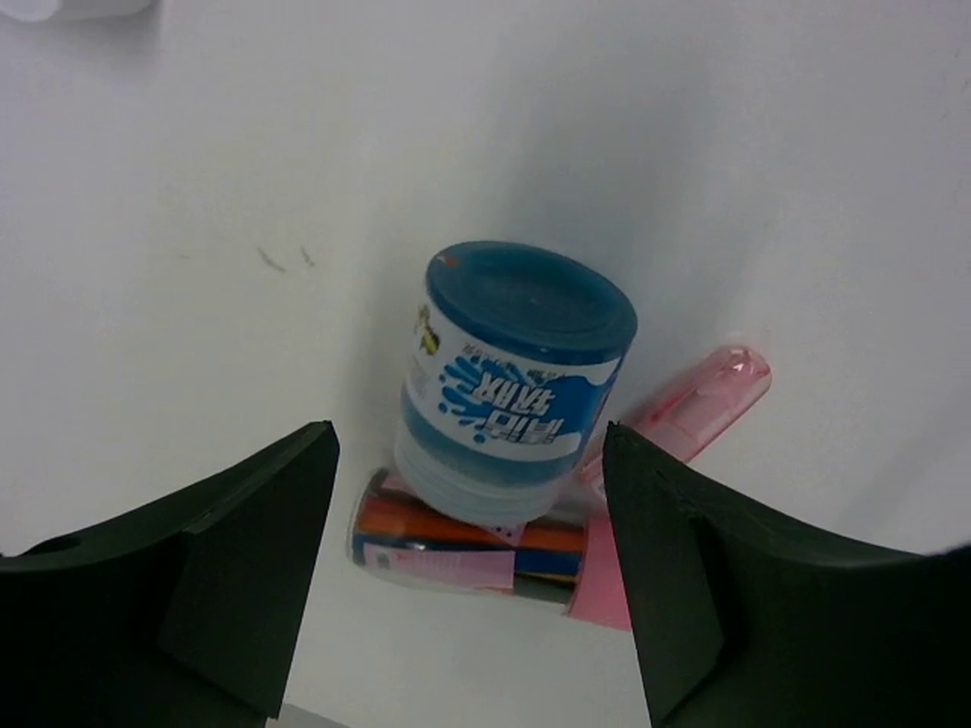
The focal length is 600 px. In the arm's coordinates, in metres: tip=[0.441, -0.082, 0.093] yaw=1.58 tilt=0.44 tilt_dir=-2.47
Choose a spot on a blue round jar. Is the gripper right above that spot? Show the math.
Blue round jar: pixel (524, 334)
Going straight down, the gripper lands at: (481, 405)
Offset right in the picture ≈ 0.010 m
Offset up in the picture ≈ 0.020 m
Picture right, in the arm's axes = (cos(yaw), sin(yaw)) = (cos(1.58), sin(1.58)) = (-0.009, 1.000)
Picture up, in the arm's axes = (-sin(yaw), cos(yaw)) = (-1.000, -0.009)
Move = offset right × picture right + offset up × picture up = 0.010 × (-0.009, 1.000) + 0.020 × (-1.000, -0.009) = (-0.020, 0.010) m
Target = tip + move = (0.441, -0.082) + (-0.020, 0.010) = (0.421, -0.072) m
Length of the move = √((-0.020)² + 0.010²) = 0.022 m
Lined up (within 0.02 m)? 0.022 ≥ 0.02, so no
